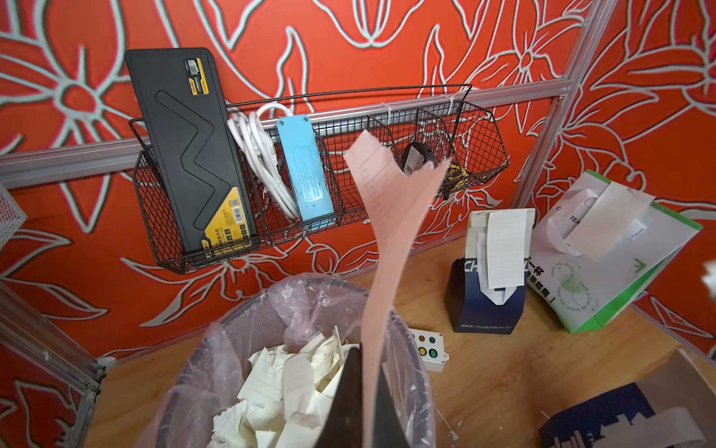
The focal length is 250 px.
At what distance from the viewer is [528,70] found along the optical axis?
0.604m

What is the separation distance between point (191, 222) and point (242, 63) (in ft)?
0.722

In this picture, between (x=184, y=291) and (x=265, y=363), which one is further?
(x=184, y=291)

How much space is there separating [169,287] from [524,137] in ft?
3.121

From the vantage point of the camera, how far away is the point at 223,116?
0.320 meters

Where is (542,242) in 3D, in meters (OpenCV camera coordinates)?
(0.425, 0.056, 0.592)

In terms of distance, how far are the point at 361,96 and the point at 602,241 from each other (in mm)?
539

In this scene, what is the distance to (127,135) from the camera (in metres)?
0.345

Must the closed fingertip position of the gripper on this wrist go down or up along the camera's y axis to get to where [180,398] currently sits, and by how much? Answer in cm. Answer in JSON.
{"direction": "down", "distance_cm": 10.5}

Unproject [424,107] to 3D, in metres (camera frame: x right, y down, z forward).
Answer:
(0.122, -0.202, 0.495)

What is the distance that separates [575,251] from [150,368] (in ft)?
2.938

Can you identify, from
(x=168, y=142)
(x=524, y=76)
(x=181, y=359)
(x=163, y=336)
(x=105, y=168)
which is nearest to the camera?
(x=168, y=142)

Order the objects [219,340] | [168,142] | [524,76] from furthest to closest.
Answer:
[524,76] > [168,142] > [219,340]

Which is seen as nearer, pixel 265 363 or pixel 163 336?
pixel 265 363

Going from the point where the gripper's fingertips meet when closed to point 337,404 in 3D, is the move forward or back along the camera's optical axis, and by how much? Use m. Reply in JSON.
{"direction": "back", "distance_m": 0.028}

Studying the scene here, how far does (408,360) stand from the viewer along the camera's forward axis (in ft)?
0.829

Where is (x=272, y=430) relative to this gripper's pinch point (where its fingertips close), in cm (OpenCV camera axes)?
(-9.7, 16.6, 17.7)

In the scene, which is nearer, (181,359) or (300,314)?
(300,314)

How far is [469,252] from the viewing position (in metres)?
0.487

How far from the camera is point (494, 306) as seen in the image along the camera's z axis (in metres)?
0.492

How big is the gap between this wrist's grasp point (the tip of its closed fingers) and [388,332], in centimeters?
20.4

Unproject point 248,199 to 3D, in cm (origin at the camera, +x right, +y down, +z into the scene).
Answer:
(-15.7, -2.2, 34.5)

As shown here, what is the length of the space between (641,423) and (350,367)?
407mm

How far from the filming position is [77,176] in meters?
0.347

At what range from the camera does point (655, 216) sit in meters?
0.441

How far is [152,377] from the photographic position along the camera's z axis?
48.5 centimetres

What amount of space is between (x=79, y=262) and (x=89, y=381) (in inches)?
10.26
